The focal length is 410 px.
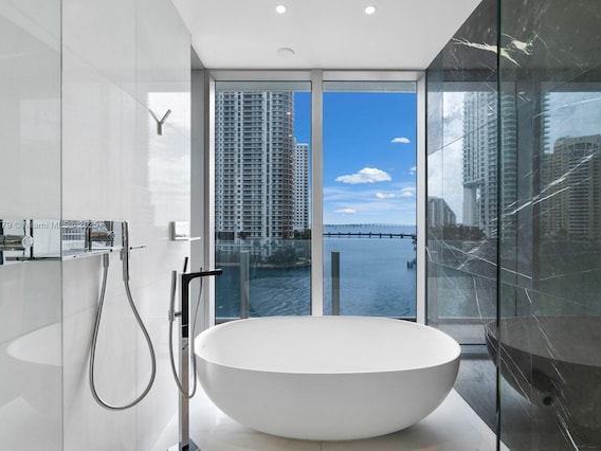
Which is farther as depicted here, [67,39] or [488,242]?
[488,242]

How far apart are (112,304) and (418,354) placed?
196 centimetres

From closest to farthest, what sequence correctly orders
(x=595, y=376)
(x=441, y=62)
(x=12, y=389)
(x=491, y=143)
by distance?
(x=12, y=389) < (x=595, y=376) < (x=491, y=143) < (x=441, y=62)

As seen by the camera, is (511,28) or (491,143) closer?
(511,28)

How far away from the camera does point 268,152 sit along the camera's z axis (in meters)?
3.65

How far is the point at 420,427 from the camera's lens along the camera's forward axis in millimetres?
2350

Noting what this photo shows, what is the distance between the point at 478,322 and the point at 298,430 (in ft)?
4.31

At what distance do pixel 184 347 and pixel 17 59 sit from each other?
5.33 ft

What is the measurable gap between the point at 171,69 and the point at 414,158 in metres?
2.18

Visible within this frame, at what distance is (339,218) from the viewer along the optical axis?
143 inches

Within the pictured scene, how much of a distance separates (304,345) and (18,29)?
265 centimetres

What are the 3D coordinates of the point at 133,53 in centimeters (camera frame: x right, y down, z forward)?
(-78, -81, 191)

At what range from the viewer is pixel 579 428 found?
1.17 metres

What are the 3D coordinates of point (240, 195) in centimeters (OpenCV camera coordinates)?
(-53, -27, 364)

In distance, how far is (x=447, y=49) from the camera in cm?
304

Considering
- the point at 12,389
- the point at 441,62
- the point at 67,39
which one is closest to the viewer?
the point at 12,389

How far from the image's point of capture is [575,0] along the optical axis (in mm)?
1151

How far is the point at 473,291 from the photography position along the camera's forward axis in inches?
102

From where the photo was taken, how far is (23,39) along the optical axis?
0.76 metres

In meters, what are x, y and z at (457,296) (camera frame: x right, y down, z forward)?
(1.11, 0.50, 2.87)

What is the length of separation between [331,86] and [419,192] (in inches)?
48.1

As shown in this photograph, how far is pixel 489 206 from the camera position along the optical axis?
2.44 meters

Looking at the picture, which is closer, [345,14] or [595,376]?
[595,376]
